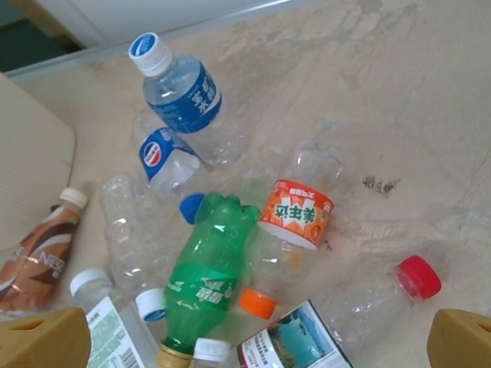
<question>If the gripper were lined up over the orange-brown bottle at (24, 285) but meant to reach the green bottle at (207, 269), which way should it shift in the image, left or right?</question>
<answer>Right</answer>
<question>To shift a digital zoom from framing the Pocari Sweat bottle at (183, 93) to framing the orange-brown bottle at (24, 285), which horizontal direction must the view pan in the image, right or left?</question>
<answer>Left</answer>
